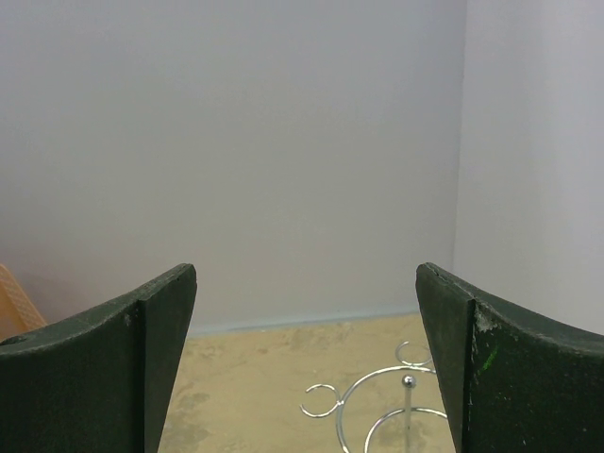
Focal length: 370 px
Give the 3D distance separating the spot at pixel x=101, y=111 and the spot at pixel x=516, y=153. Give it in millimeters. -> It comes to 738mm.
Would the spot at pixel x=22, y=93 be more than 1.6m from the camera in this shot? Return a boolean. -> False
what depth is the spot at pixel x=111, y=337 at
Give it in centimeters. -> About 8.6cm from the camera.
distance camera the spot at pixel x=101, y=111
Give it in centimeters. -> Depth: 70.8cm.
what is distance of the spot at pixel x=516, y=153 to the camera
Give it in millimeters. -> Around 550mm.
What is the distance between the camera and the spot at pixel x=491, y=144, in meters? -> I'd estimate 0.622m.
